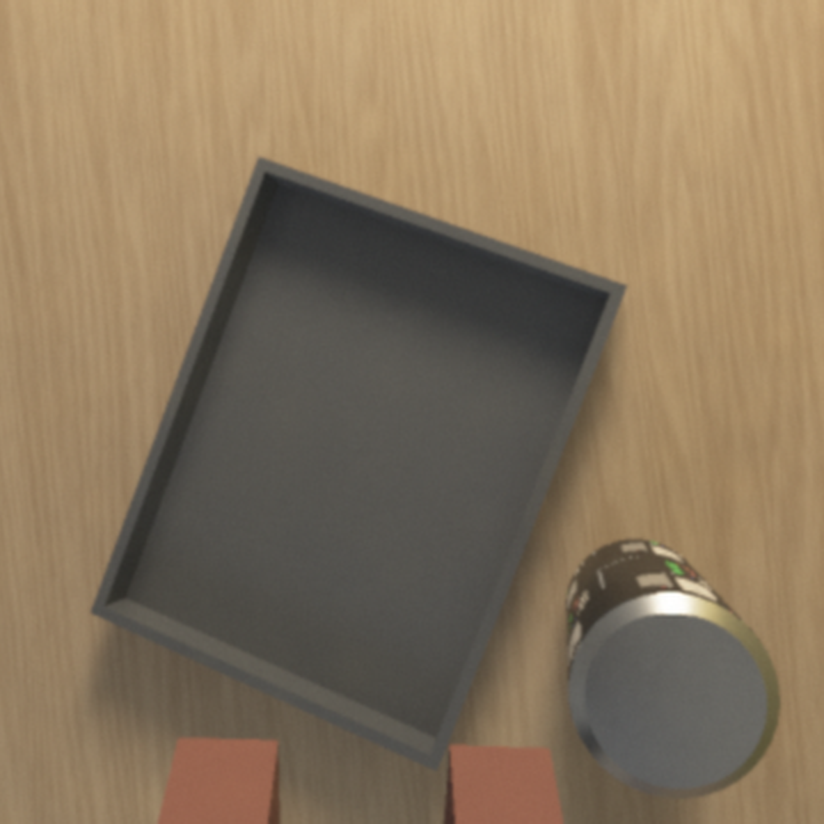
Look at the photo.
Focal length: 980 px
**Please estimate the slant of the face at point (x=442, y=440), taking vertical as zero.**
90°

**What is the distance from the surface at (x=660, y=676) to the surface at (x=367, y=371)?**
187 mm

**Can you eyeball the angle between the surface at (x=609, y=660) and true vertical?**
89°

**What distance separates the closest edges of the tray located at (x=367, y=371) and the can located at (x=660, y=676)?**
21 mm

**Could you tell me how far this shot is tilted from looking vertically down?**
9°

